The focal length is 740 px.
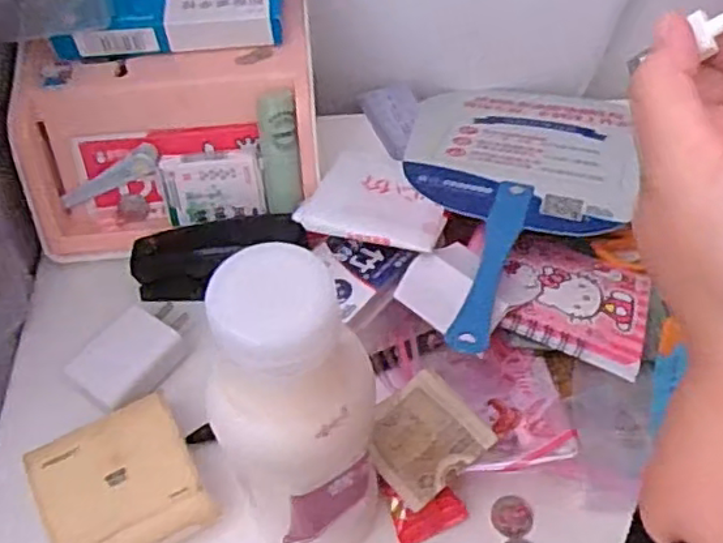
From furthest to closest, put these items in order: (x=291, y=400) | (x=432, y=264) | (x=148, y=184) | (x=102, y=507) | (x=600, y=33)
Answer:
(x=600, y=33) → (x=148, y=184) → (x=432, y=264) → (x=102, y=507) → (x=291, y=400)

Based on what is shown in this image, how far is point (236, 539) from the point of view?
1.130ft

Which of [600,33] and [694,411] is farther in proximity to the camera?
[600,33]

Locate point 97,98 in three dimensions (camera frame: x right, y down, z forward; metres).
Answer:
(-0.155, -0.102, 0.441)

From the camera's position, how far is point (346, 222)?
1.304 feet

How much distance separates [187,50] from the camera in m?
0.44

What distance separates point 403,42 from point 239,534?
35.7 cm

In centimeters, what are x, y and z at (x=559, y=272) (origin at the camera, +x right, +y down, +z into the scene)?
(11.1, 0.0, 41.3)

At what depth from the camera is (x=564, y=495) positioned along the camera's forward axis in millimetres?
360

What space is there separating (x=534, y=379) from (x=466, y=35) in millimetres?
283

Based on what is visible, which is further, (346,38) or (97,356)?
(346,38)

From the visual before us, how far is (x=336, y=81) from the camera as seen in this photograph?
55.0 centimetres

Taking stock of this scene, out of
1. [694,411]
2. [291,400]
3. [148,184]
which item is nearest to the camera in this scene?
[694,411]

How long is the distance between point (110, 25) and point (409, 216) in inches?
8.02

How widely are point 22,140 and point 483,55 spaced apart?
316mm

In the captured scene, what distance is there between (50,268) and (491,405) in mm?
269

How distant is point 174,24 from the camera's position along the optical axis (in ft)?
1.41

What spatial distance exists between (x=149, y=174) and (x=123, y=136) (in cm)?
2.8

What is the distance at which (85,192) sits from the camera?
45.4cm

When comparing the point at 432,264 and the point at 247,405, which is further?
the point at 432,264

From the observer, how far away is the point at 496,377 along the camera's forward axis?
36.7 cm

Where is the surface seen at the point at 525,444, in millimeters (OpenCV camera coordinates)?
(76, 80, 340)

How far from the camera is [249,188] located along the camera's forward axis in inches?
17.30
